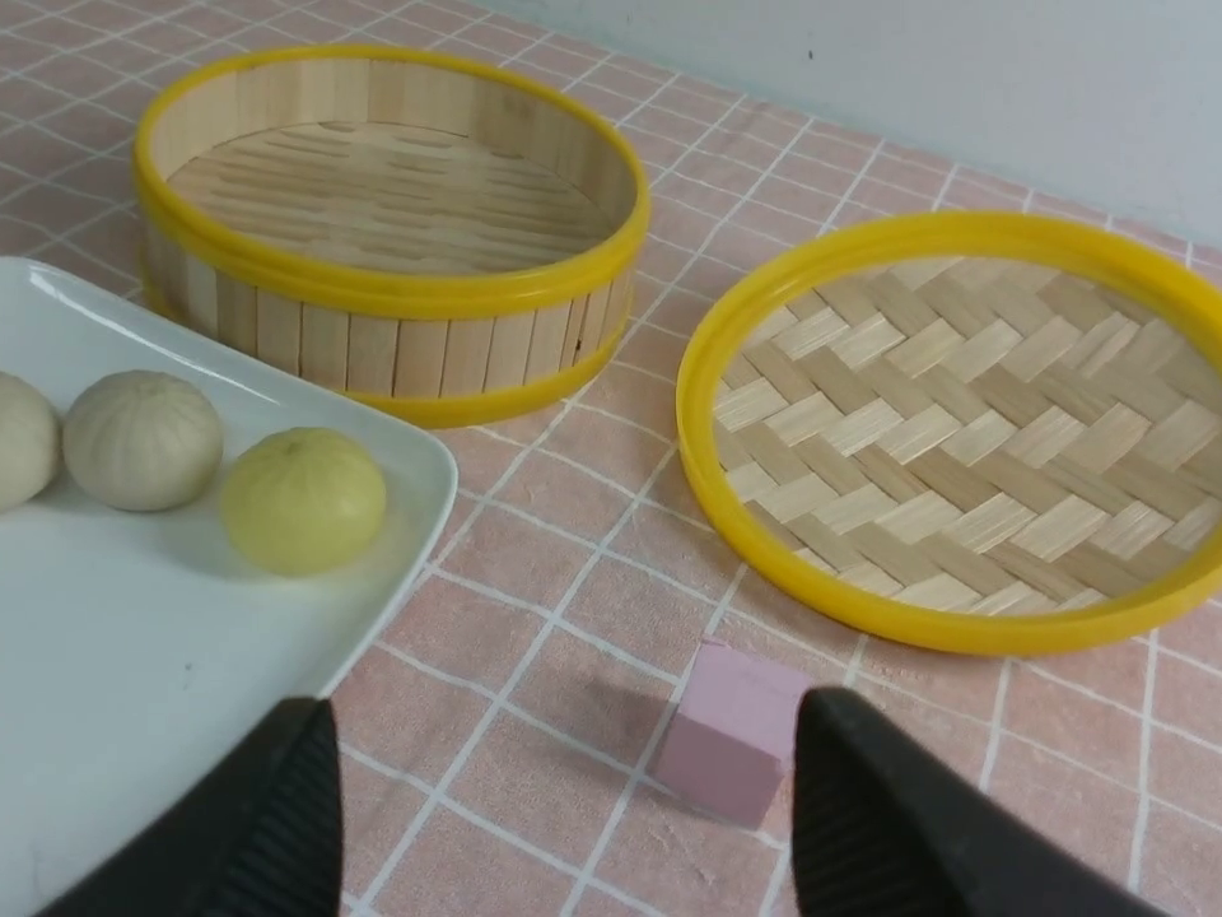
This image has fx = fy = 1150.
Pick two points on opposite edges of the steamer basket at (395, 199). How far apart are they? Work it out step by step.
True size: about 21.3 cm
Edge pixels: (134, 152), (630, 296)
Size in the image = sqrt((630 - 134)^2 + (296 - 152)^2) = 516 px
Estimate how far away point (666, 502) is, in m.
0.45
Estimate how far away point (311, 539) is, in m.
0.37
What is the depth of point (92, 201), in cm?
56.5
